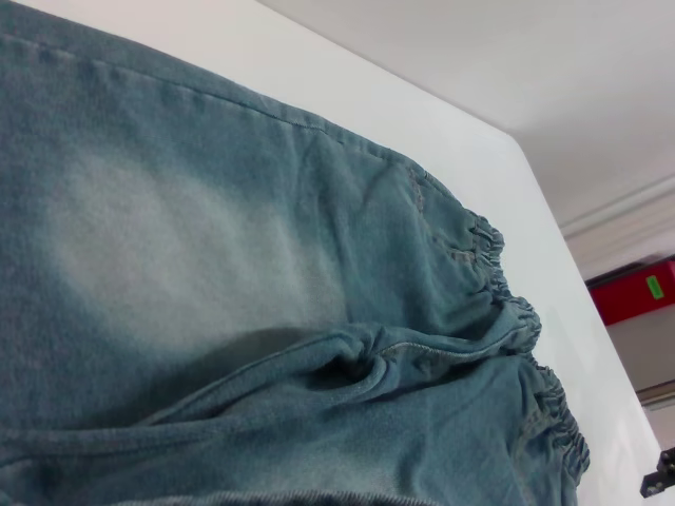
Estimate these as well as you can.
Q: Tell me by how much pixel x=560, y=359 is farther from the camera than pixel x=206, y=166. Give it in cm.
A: 27.3 cm
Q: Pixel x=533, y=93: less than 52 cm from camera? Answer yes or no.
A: no
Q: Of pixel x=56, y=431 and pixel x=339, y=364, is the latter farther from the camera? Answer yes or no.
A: yes
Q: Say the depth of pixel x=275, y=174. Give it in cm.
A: 37.5 cm
